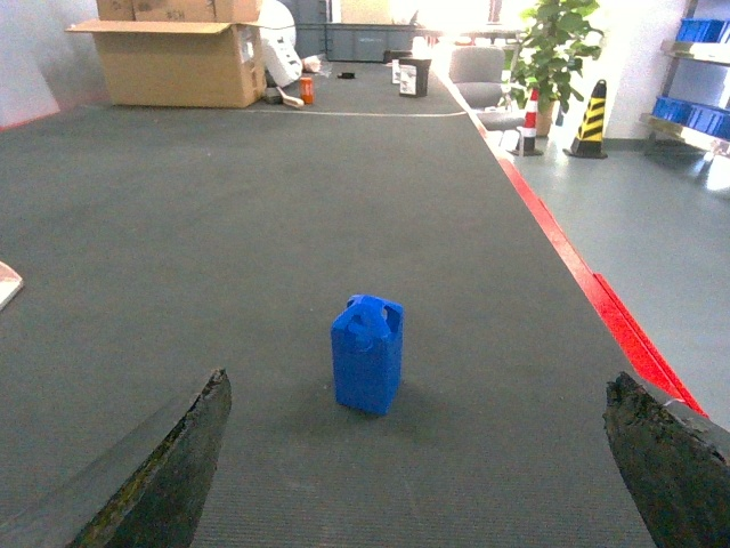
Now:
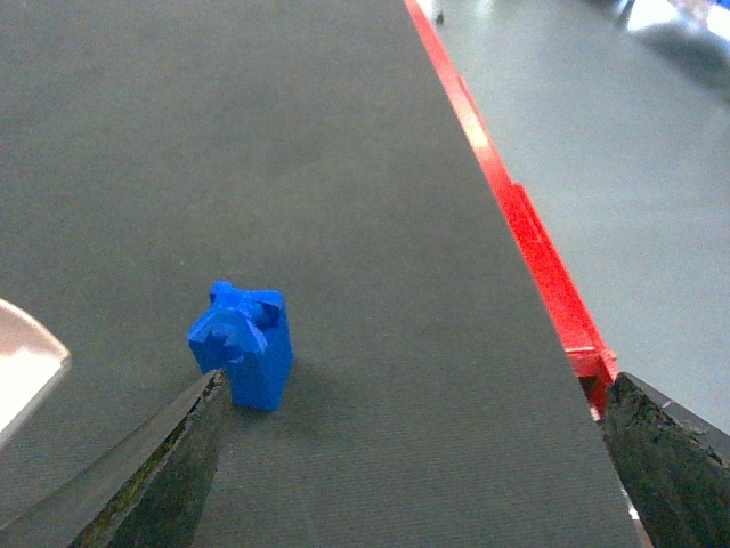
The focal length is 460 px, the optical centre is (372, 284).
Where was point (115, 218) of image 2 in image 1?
[262, 279]
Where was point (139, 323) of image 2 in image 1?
[277, 345]
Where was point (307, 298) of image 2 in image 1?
[412, 340]
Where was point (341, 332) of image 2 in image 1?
[441, 365]
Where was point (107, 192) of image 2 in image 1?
[257, 262]
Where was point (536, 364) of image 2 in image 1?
hidden
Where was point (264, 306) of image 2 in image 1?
[388, 312]
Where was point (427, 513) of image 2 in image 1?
[521, 507]
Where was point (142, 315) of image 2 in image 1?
[279, 340]
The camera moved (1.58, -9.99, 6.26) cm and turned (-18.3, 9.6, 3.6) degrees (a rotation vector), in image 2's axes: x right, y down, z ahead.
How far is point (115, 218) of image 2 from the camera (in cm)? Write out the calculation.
Match in image 1: (262, 279)
Lens distortion: small
Corrected for the turn = (262, 279) rotated by (18.3, -9.6, -3.6) degrees = (162, 132)
Parallax in y = 132 - 218 = -86 px
Pixels from centre = 132 - 284 = -152 px
Depth = (focal length * move down - pixels from centre * move ahead) / parallax = (460 * (-9.99) - (-152) * 6.26) / (-86) = (-4595.4 - (-951.52)) / (-86) = -3643.88 / (-86) = 42.4 cm
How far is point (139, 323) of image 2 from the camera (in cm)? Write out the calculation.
Match in image 1: (277, 345)
Lens distortion: small
Corrected for the turn = (277, 345) rotated by (18.3, -9.6, -3.6) degrees = (191, 205)
Parallax in y = 205 - 323 = -118 px
Pixels from centre = 205 - 284 = -79 px
Depth = (focal length * move down - pixels from centre * move ahead) / parallax = (460 * (-9.99) - (-79) * 6.26) / (-118) = (-4595.4 - (-494.54)) / (-118) = -4100.86 / (-118) = 34.8 cm
